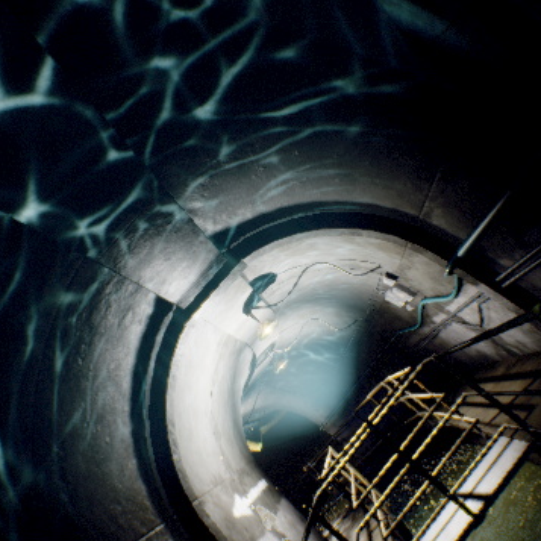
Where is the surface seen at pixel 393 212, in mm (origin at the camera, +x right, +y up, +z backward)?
(1453, 673, -5735)

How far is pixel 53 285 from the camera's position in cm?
367

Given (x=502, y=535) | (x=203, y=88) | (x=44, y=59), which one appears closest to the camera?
(x=44, y=59)

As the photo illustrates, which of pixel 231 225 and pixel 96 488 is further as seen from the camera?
pixel 231 225

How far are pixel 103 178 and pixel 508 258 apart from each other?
4.08 meters

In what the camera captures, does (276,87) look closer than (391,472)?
Yes

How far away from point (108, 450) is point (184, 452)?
6.96ft

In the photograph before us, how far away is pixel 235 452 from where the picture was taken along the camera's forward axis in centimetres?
907

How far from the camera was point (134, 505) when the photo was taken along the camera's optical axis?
4.71 meters

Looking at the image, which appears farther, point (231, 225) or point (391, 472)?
point (391, 472)

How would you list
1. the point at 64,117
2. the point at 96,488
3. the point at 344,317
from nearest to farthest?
the point at 64,117, the point at 96,488, the point at 344,317

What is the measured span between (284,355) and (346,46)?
11.2m

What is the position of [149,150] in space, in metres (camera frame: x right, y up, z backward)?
(-0.91, 0.90, -3.65)

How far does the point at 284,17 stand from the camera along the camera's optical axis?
2983 mm

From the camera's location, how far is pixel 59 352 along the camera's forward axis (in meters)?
3.94

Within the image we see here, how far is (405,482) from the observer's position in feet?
41.3

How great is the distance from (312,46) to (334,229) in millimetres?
3004

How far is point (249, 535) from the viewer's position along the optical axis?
6.71 metres

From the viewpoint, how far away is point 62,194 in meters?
3.09

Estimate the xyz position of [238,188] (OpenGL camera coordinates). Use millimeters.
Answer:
(-316, 817, -4880)

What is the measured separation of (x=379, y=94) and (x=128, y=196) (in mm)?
2025

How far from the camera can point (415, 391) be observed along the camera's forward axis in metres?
12.7

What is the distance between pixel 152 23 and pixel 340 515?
457 inches
